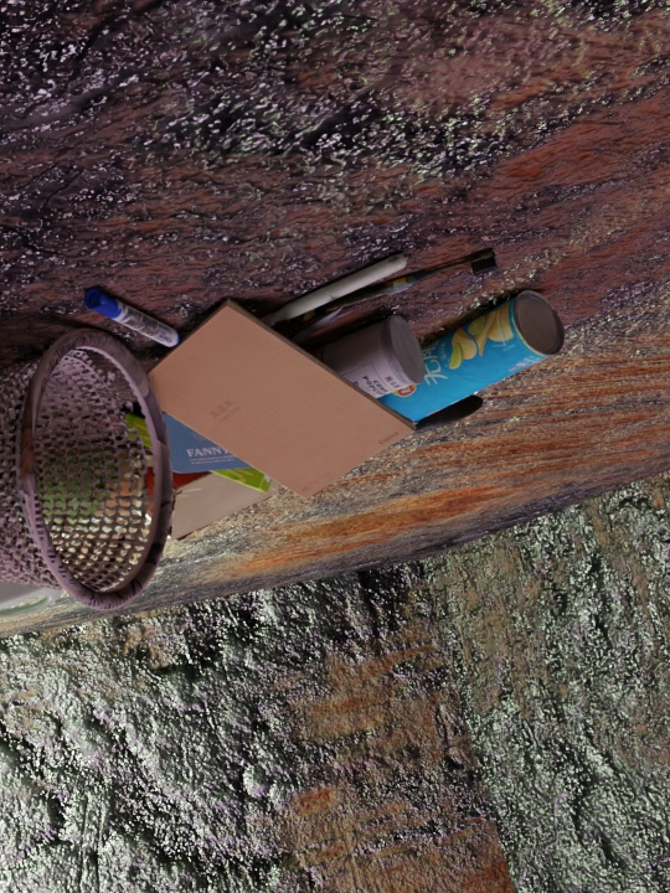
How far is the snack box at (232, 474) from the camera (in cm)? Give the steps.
Edges: (126, 413), (262, 493)
Real span ≈ 16.4 cm
Apparent span = √((262 - 126)² + (493 - 413)²) = 158 px
Focal length ≈ 1140 px
Distance from the camera = focal length · real span / apparent span = 1140 · 16.4 / 158 = 118.3 cm
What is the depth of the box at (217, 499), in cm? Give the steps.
Edges: (174, 497), (276, 491)
Real span ≈ 11.5 cm
Apparent span = √((276 - 174)² + (497 - 491)²) = 102 px
Distance from the camera = focal length · real span / apparent span = 1140 · 11.5 / 102 = 128.5 cm
